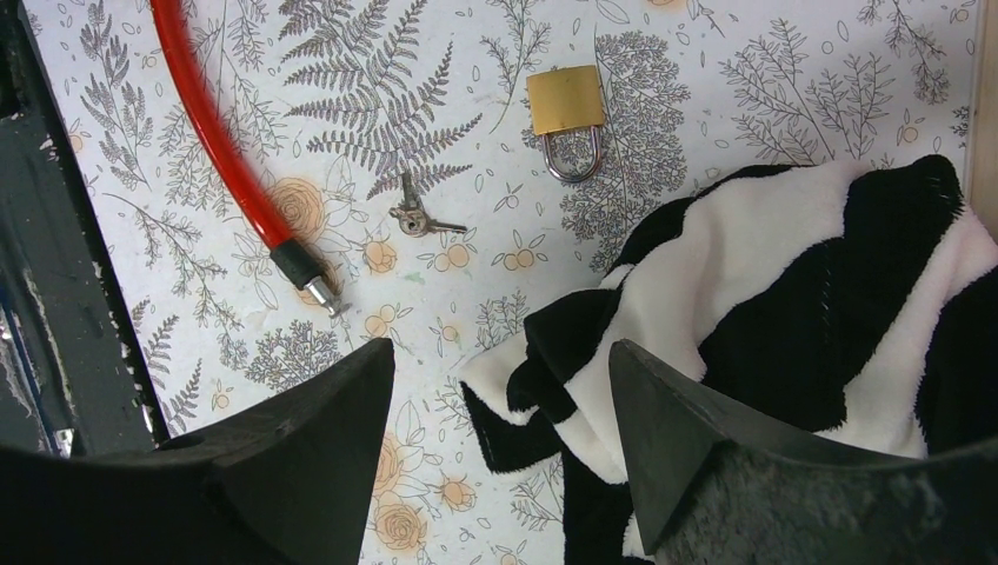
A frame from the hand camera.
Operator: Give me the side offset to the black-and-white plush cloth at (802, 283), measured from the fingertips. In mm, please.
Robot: 108 millimetres right
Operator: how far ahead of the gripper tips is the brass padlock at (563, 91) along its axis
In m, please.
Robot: 0.164 metres
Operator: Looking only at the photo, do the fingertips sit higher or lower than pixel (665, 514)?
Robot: higher
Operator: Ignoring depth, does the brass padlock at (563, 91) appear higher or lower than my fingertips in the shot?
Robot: higher
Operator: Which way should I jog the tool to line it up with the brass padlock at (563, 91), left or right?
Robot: right
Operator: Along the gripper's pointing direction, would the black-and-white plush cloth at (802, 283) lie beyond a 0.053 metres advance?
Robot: no
